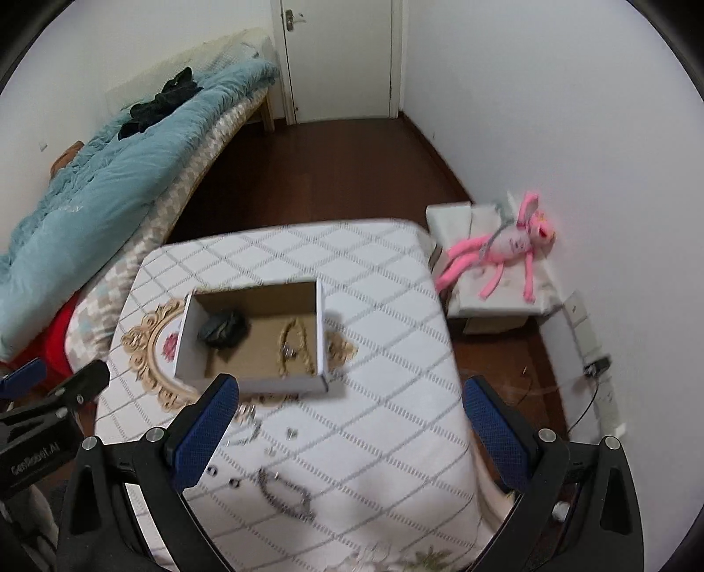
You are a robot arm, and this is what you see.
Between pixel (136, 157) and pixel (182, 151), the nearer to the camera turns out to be pixel (136, 157).
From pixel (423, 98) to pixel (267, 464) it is 1914 mm.
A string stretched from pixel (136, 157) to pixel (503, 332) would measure 1227 mm.
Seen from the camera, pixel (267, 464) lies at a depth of 264 mm.
